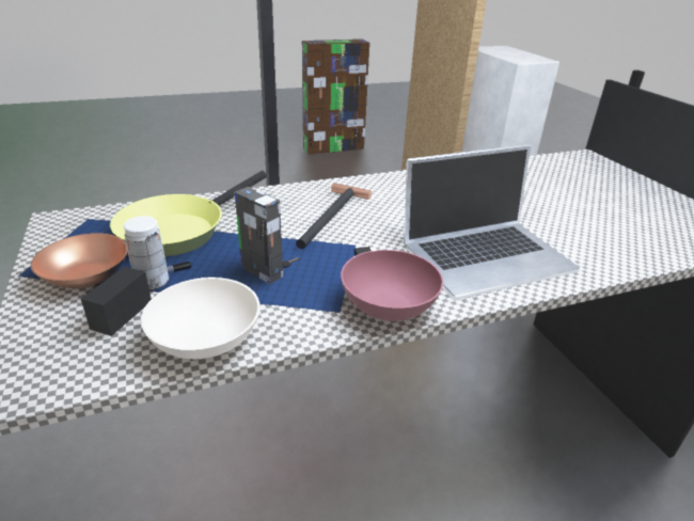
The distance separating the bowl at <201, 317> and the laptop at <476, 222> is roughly 26.2 in.
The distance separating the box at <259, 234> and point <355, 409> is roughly 39.5 in.
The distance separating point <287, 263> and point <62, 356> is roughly 17.6 in.
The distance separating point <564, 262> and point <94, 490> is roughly 56.6 in.
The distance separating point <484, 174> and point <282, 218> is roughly 19.4 in.
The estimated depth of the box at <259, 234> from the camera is 38.1 in.
